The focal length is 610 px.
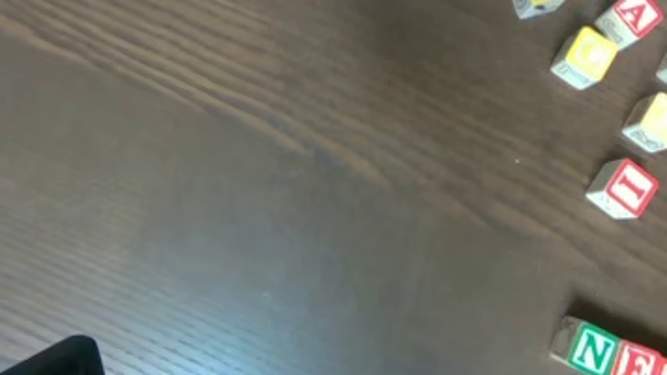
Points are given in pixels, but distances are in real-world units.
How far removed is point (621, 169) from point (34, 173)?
1.286 feet

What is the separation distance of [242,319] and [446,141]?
185 millimetres

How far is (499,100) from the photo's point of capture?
43.1 cm

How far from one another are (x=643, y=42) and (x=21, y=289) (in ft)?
1.540

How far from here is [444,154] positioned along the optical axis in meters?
0.427

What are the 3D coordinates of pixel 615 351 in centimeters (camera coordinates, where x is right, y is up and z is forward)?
(18.7, -10.8, 38.9)

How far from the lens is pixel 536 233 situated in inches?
16.70

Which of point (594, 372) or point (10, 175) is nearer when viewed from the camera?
point (594, 372)

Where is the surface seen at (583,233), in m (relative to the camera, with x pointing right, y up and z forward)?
(0.181, -0.033, 0.425)

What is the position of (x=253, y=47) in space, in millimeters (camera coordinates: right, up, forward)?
(-54, 98, 428)

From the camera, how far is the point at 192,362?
412 millimetres

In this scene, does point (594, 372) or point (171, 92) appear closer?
point (594, 372)

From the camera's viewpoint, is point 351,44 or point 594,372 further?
point 351,44

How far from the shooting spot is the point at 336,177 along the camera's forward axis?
16.67 inches

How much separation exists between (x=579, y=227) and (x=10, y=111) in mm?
398

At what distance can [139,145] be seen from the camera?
42.1cm

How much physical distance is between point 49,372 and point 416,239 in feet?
1.144

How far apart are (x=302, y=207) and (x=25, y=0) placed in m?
0.234

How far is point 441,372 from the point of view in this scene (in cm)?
41.5

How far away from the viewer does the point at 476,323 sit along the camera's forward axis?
41.8cm

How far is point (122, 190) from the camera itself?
41.9 centimetres
